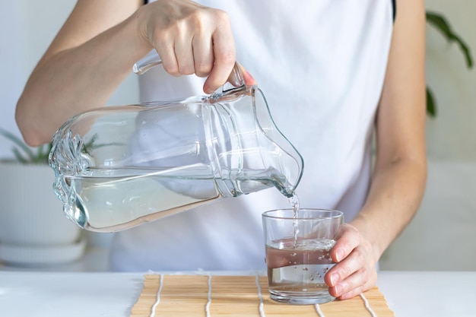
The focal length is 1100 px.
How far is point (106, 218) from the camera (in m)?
1.084
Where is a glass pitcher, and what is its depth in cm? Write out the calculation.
Pixel: (168, 156)
Opposite edges: (56, 177), (284, 138)
Apparent span = sqrt((284 - 56)^2 + (177 - 138)^2) = 231 px
Actual span ≈ 22.7 cm
Distance = focal length * actual span / apparent span = 1100 * 22.7 / 231 = 108.1 cm
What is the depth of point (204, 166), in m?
1.063
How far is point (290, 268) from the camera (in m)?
1.100
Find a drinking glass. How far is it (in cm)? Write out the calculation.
Pixel: (300, 253)
Opposite edges: (295, 303), (304, 209)
Apparent span = sqrt((304 - 295)^2 + (303 - 209)^2) = 94 px
Actual span ≈ 9.6 cm
Distance = focal length * actual span / apparent span = 1100 * 9.6 / 94 = 112.3 cm
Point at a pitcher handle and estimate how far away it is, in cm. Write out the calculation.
Pixel: (157, 61)
Opposite edges: (137, 61), (243, 78)
Apparent span = sqrt((243 - 137)^2 + (78 - 61)^2) = 107 px
Actual span ≈ 11.1 cm
Distance = focal length * actual span / apparent span = 1100 * 11.1 / 107 = 114.1 cm
